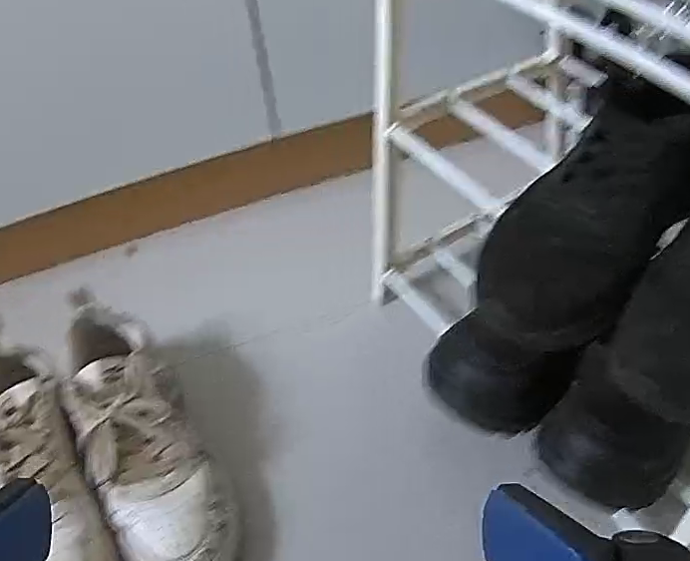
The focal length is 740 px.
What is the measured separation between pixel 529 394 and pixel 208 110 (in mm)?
480

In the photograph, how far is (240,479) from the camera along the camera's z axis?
2.162 ft

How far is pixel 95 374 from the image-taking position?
0.631 metres

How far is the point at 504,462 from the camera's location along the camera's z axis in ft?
2.130

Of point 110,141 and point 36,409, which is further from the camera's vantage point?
point 110,141

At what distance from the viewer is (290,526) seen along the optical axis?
2.037 ft

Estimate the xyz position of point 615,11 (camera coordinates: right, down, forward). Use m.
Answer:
(0.340, -0.332, 0.834)

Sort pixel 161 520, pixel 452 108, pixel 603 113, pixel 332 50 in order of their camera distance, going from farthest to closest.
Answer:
pixel 332 50, pixel 452 108, pixel 161 520, pixel 603 113

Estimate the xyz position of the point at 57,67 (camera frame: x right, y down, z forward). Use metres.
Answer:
(-0.297, -0.227, 0.715)

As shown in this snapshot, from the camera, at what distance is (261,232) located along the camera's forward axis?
900 mm

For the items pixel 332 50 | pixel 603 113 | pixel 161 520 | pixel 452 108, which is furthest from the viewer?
pixel 332 50

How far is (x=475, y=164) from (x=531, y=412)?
1.488ft

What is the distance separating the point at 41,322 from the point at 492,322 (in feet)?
1.920

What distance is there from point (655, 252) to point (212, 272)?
21.11 inches

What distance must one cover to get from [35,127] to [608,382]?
0.629 meters

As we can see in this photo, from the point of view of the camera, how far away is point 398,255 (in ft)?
2.551

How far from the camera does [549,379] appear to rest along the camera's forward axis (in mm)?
593

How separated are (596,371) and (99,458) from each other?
0.413 metres

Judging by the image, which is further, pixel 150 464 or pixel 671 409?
pixel 150 464

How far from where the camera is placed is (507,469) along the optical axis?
643mm

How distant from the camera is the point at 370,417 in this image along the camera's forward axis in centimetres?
69.7

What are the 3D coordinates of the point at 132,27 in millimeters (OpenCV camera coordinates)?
(-217, -266, 720)

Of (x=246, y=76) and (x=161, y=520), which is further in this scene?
(x=246, y=76)
